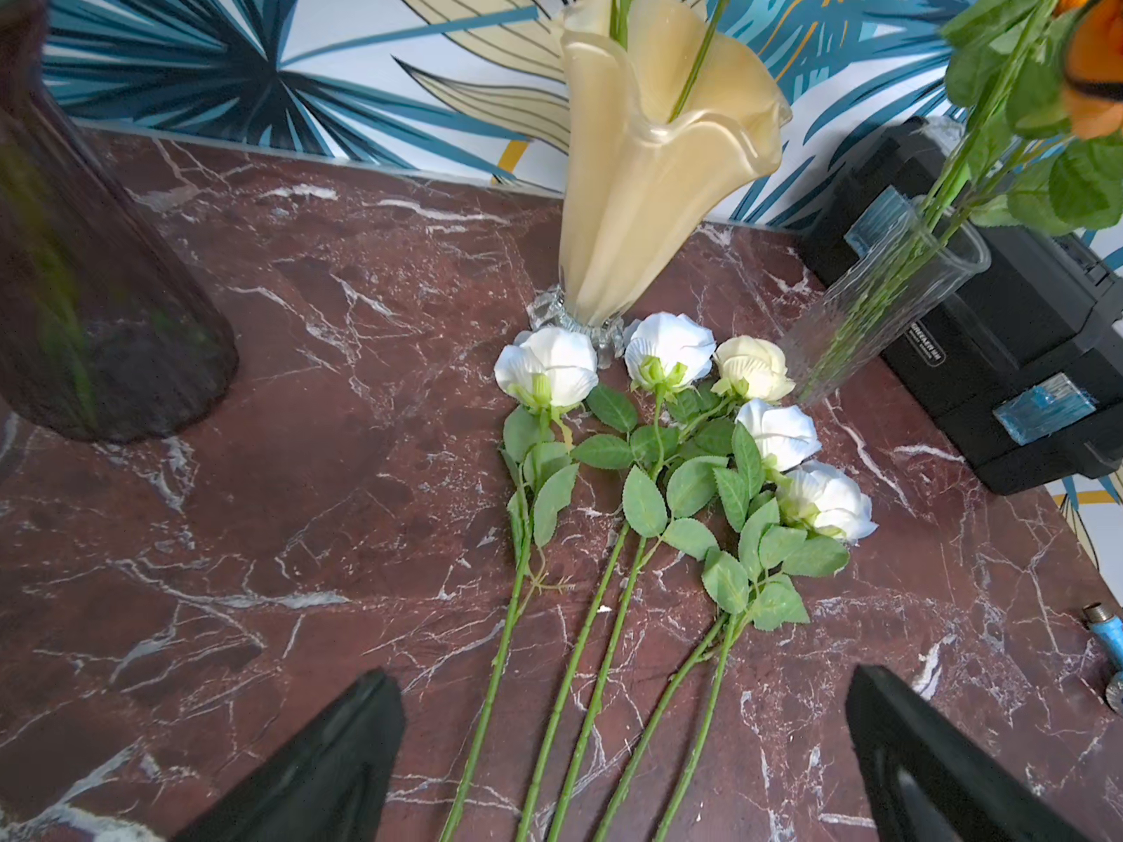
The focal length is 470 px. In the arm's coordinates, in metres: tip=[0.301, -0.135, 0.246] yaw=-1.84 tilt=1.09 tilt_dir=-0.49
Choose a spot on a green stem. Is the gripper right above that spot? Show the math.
Green stem: at (702, 647)
Going straight down, the gripper lands at: (468, 727)
Gap right in the picture: about 0.157 m
Gap up in the picture: about 0.048 m
Picture right, in the arm's axes = (cos(yaw), sin(yaw)) = (cos(-1.84), sin(-1.84)) = (-0.266, -0.964)
Picture up, in the arm's axes = (-sin(yaw), cos(yaw)) = (0.964, -0.266)
Move = gap right * picture right + gap up * picture up = 0.157 * (-0.266, -0.964) + 0.048 * (0.964, -0.266) = (0.005, -0.164) m
Goal = tip + move = (0.301, -0.135) + (0.005, -0.164) = (0.306, -0.299) m
Length of the move = sqrt(0.005^2 + (-0.164)^2) = 0.164 m
Lined up (within 0.02 m)? 0.164 >= 0.02, so no
